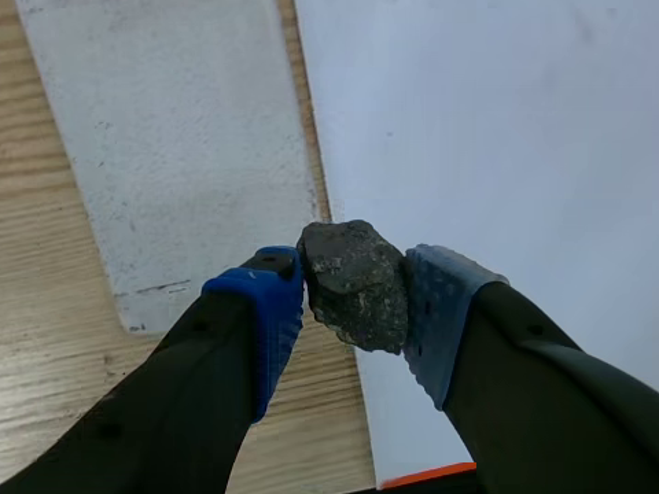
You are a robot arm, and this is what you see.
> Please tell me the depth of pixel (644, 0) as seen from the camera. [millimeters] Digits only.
152
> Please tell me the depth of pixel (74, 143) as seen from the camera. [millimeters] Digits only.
133
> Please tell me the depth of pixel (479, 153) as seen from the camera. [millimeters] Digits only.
157
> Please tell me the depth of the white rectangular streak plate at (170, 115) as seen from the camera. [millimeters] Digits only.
134
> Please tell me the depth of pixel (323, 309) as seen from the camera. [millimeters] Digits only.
128
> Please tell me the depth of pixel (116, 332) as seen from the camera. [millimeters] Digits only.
159
